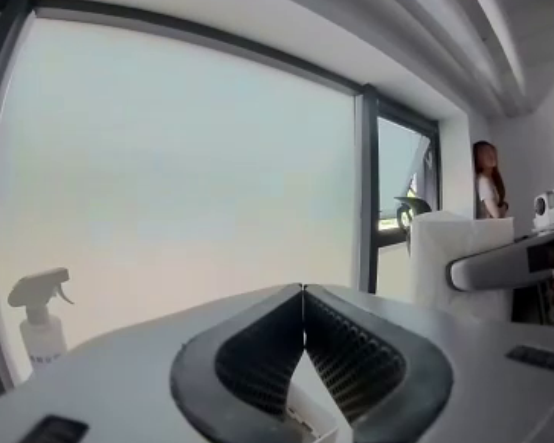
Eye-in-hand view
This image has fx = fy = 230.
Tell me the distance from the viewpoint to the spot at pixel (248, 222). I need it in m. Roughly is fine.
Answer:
0.91 m
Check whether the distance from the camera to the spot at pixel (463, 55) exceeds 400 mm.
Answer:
yes
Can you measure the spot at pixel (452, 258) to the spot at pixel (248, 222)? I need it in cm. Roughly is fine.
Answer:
80 cm
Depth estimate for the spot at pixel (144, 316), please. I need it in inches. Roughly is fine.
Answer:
31 in
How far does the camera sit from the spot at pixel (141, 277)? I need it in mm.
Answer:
759 mm
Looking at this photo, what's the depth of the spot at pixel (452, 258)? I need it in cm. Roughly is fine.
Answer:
15 cm
